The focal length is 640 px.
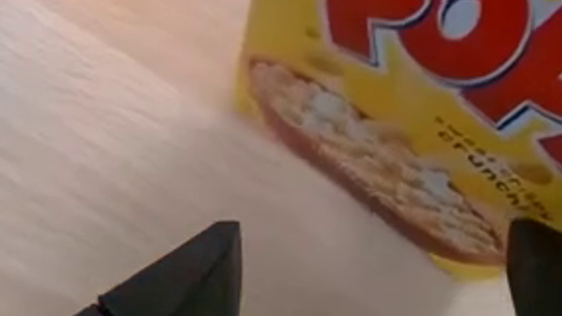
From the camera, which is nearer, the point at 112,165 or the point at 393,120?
the point at 393,120

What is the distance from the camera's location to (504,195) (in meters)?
0.106

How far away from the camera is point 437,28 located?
8.3 cm

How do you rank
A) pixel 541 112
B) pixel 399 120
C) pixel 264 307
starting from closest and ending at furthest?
pixel 541 112
pixel 399 120
pixel 264 307

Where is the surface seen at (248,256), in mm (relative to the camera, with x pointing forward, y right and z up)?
(147, -7, -22)

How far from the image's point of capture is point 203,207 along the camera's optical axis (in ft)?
0.486

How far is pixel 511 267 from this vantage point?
4.04 inches

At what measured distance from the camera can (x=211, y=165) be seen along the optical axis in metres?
0.151

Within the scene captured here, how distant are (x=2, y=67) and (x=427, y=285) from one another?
0.111 m

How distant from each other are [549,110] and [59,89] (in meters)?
0.110

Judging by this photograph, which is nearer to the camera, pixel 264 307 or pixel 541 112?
pixel 541 112

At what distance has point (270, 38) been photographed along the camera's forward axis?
4.49 inches

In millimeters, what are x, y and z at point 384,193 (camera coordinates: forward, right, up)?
(139, 23, -8)

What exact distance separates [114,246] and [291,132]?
0.046 m

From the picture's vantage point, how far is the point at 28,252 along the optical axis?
0.459 ft

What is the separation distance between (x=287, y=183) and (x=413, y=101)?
0.057 meters

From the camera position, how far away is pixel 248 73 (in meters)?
0.134

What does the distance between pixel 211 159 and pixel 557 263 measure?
0.086 m

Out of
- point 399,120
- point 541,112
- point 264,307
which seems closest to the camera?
point 541,112

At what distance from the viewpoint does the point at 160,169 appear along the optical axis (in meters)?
0.149

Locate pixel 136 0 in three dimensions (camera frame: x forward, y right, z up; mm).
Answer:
(159, -35, 39)
